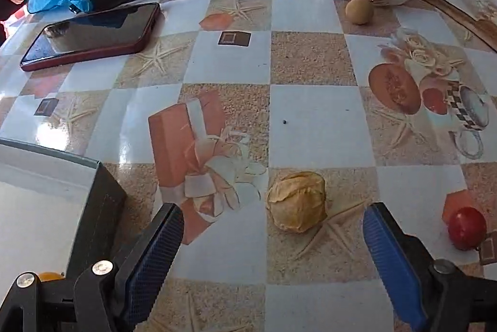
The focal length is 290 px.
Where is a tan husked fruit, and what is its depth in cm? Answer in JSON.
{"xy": [296, 202], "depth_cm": 13.0}
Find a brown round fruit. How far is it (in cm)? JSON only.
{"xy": [359, 10], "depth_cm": 23.8}
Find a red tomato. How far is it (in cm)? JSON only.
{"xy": [467, 227], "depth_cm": 12.5}
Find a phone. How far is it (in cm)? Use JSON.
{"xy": [90, 36], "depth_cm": 24.0}
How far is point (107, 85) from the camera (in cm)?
20.9
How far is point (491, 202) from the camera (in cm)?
14.8
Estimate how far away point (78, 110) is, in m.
0.193
